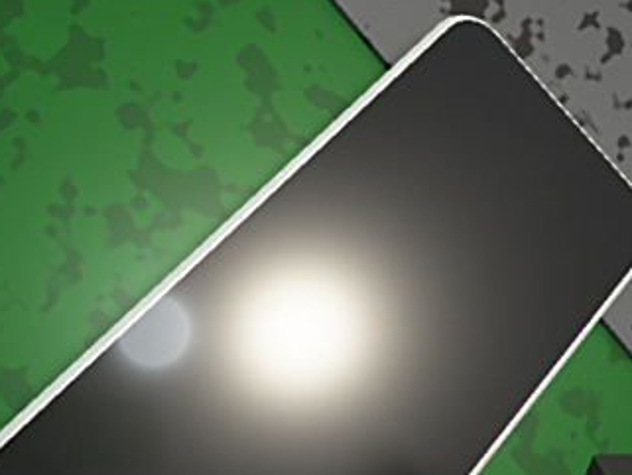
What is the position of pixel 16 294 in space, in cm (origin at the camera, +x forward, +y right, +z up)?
(11.9, -5.5, -1.1)

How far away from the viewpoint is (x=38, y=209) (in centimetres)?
12.5

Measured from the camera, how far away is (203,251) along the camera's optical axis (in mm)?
124

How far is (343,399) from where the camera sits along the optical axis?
4.90 inches

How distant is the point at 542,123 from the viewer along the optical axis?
157 millimetres

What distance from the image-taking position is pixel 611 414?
156mm

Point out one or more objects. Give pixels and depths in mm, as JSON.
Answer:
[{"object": "phone", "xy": [317, 383], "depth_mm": 124}]

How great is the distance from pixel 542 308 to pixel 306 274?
5.2 centimetres

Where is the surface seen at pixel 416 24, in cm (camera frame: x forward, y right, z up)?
(16.4, 2.2, 4.8)

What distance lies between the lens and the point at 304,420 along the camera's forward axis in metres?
0.121

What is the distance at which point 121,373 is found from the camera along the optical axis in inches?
4.41

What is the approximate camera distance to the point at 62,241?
4.91 inches
